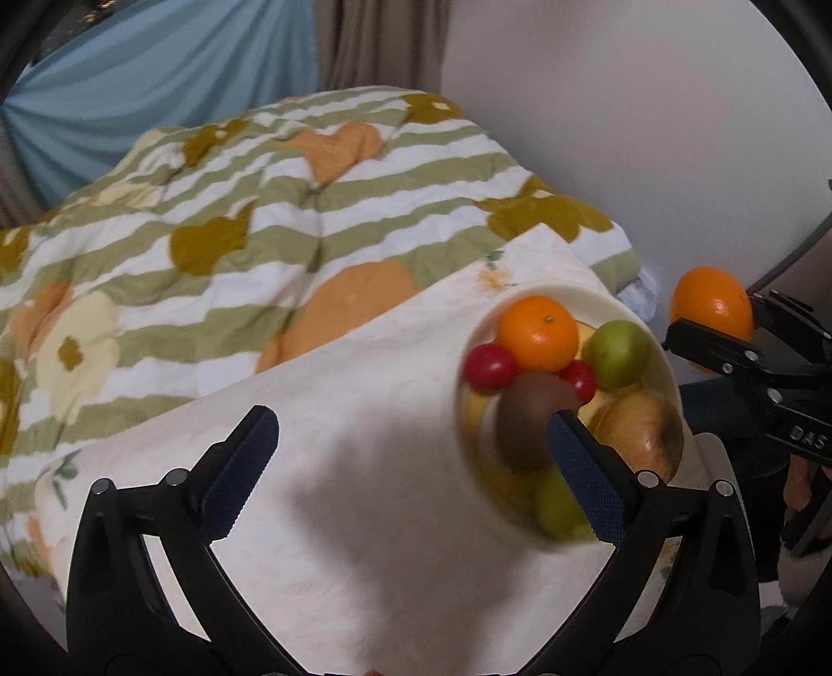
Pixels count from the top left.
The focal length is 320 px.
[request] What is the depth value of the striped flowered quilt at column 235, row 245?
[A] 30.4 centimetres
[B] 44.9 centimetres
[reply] [B]
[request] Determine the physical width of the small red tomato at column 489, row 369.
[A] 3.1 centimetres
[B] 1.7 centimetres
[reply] [A]
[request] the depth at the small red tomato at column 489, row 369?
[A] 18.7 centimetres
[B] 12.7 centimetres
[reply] [A]
